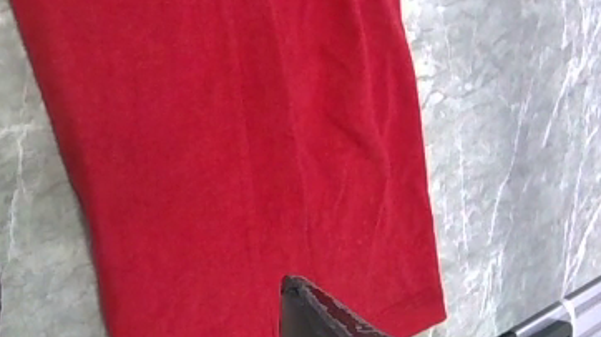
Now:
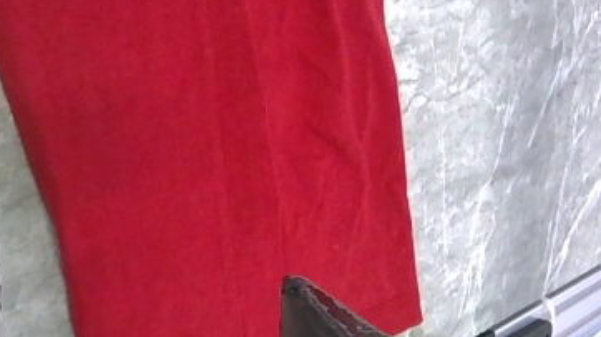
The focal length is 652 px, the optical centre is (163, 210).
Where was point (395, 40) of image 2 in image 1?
[412, 37]
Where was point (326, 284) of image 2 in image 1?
[345, 280]
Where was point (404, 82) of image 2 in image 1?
[421, 78]
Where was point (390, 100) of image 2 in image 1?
[409, 95]
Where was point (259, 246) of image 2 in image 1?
[286, 239]
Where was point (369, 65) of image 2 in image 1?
[388, 60]
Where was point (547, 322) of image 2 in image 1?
[567, 324]
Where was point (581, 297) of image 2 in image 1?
[600, 300]
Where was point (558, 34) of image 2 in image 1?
[568, 34]
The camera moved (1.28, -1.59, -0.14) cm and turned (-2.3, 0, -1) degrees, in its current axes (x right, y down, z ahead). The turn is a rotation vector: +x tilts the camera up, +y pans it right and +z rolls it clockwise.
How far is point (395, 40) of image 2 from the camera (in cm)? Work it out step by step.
Same point in image 1: (412, 37)
Lens distortion: small
Without the rotation = (412, 37) rotated by (2.3, 0, 1) degrees = (418, 13)
Disparity in y = 13 - 40 = -27 px
Pixels from centre = 13 - 210 = -197 px
Depth = (focal length × move down - pixels from centre × move ahead) / disparity = (652 × (-1.59) - (-197) × (-0.14)) / (-27) = (-1036.68 - 27.58) / (-27) = -1064.26 / (-27) = 39.4 cm
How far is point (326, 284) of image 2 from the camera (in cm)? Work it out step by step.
Same point in image 1: (345, 280)
Lens distortion: small
Without the rotation = (345, 280) rotated by (2.3, 0, 1) degrees = (343, 257)
Disparity in y = 257 - 284 = -27 px
Pixels from centre = 257 - 210 = 47 px
Depth = (focal length × move down - pixels from centre × move ahead) / disparity = (652 × (-1.59) - 47 × (-0.14)) / (-27) = (-1036.68 - (-6.58)) / (-27) = -1030.1 / (-27) = 38.2 cm
